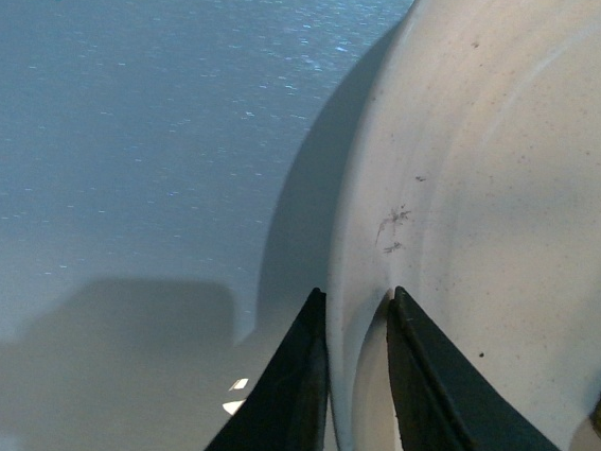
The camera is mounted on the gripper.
Q1. Pulling the plate @ (509, 187) to centre it in the picture: is the trailing edge its left or right side?
A1. right

Q2. To centre the plate @ (509, 187) in the frame, would a left or right pan of the camera help?
A2. right

